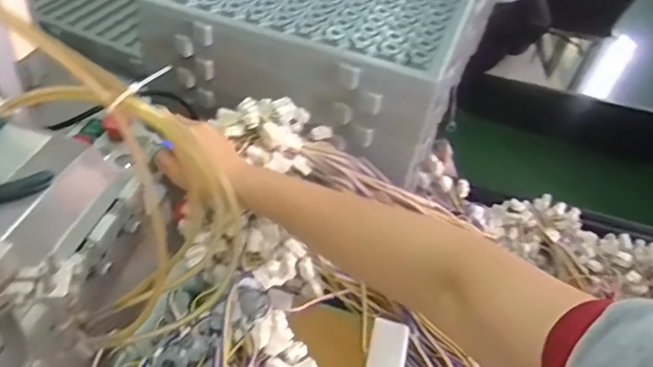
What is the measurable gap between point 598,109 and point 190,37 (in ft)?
3.81

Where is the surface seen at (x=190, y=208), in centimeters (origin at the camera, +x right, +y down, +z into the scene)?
(-14.5, 2.7, 53.7)

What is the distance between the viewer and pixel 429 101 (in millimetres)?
594

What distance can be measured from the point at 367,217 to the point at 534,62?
1.31 metres

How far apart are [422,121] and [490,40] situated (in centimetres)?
97.3

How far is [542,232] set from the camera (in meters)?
0.91

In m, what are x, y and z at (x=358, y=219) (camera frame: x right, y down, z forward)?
(0.025, 0.029, 0.422)

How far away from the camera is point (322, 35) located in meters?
0.65

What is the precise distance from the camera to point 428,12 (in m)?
0.74

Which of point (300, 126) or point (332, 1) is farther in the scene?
point (332, 1)

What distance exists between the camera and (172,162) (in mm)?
482

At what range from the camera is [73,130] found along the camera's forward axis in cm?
57.2

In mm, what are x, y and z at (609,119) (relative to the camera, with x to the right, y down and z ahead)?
(718, -166, 1421)

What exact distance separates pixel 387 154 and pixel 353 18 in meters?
0.19

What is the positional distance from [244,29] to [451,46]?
24.5 cm

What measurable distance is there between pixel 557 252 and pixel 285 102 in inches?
21.43

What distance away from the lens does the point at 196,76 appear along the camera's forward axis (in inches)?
26.92

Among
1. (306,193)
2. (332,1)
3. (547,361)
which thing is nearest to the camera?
(547,361)

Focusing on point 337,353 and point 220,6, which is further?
point 220,6

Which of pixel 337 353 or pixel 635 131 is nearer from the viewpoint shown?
pixel 337 353

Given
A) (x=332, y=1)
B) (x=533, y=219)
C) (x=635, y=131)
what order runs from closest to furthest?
(x=332, y=1) → (x=533, y=219) → (x=635, y=131)

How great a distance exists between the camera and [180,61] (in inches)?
26.46

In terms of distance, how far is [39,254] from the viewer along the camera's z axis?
1.280ft
